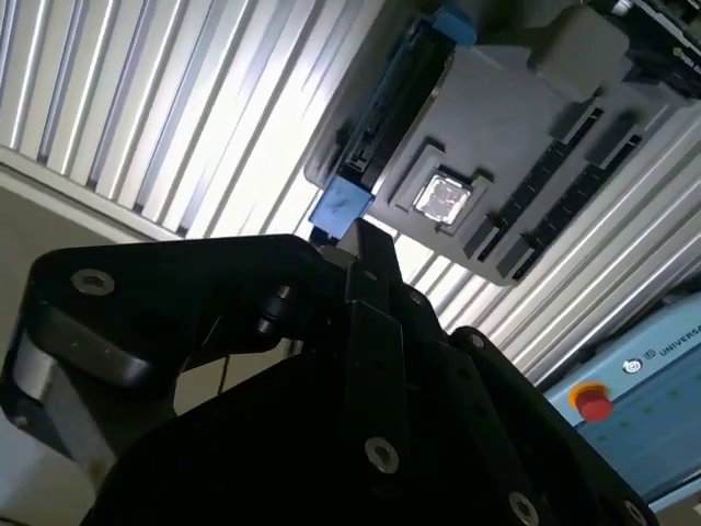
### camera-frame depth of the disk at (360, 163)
about 189 millimeters

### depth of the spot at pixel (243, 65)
about 310 millimeters

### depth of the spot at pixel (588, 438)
about 436 millimeters

